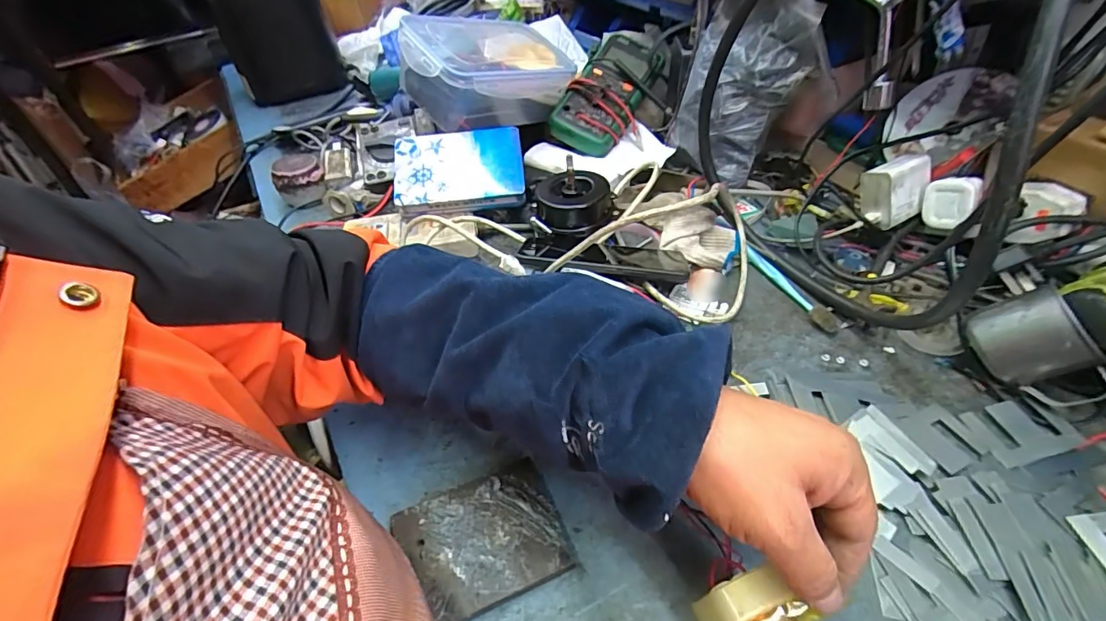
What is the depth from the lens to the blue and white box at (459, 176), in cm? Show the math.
Edge pixels: (393, 179), (523, 166)
True size across the line of sight ≈ 15.2 cm
Size in pixels = √((523 - 393)² + (179 - 166)²) = 131 px
Focal length ≈ 470 px
Distance from the camera = focal length × true size / size in pixels = 470 × 15.2 / 131 = 54.5 cm
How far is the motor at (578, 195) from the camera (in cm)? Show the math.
Edge pixels: (532, 195), (613, 195)
True size across the line of sight ≈ 8.6 cm
Size in pixels = 613 - 532 = 81 px
Distance from the camera = focal length × true size / size in pixels = 470 × 8.6 / 81 = 49.9 cm
